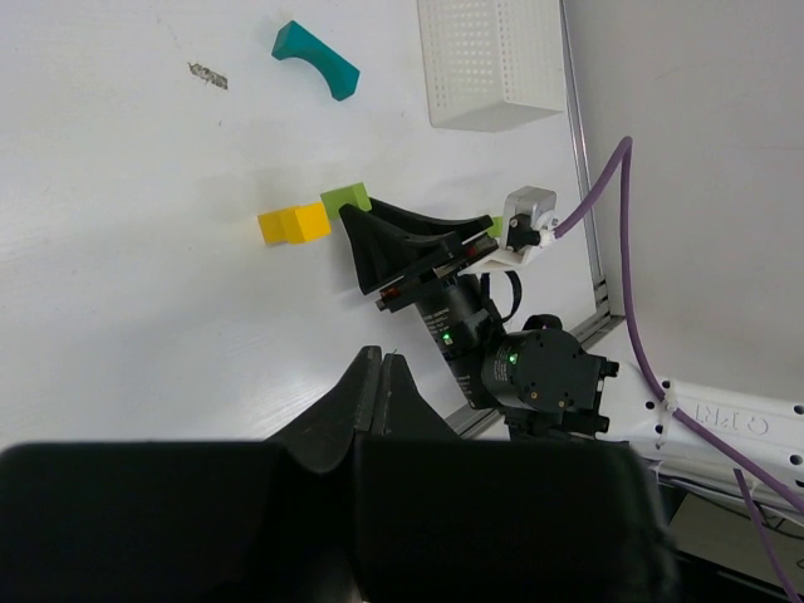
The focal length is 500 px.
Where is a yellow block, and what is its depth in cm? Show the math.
Position in the image: (303, 222)
Edges: (290, 207), (298, 243)
Size in pixels = √((298 − 290)² + (243 − 207)²) = 37 px
Physical size ≈ 2.7 cm
Distance = focal length × physical size ÷ size in pixels = 500 × 2.7 ÷ 37 = 36.5 cm
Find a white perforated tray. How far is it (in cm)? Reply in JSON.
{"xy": [493, 50], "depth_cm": 47.4}
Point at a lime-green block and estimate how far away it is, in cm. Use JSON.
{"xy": [349, 195], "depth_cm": 41.9}
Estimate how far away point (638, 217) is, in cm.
81.3
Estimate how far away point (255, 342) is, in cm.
41.6
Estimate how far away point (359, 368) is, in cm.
12.5
